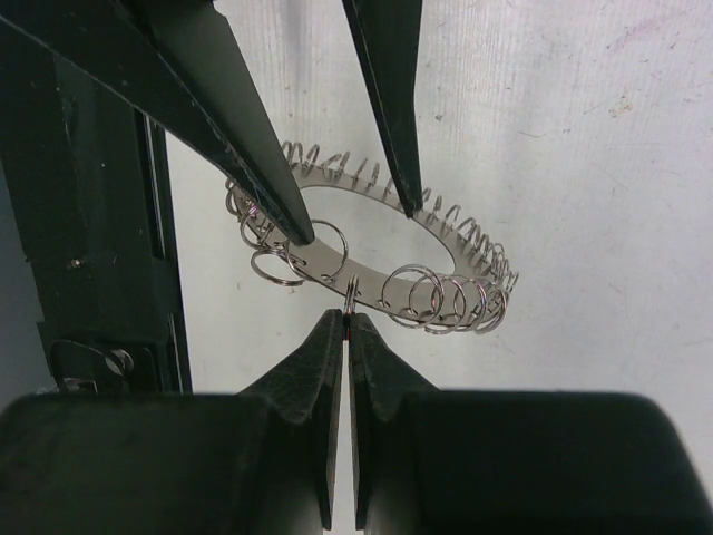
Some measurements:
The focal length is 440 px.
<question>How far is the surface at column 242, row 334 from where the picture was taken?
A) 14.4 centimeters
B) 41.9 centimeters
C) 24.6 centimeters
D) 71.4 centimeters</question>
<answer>B)</answer>
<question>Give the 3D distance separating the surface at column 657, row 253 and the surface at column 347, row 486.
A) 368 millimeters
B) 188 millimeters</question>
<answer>A)</answer>
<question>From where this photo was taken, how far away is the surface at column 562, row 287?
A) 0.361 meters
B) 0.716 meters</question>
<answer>A)</answer>
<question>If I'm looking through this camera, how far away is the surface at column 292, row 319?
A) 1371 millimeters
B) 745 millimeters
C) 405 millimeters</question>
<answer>C)</answer>
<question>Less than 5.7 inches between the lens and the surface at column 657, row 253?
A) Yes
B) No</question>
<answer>B)</answer>
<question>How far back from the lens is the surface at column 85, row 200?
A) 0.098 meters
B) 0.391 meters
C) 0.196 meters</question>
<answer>B)</answer>
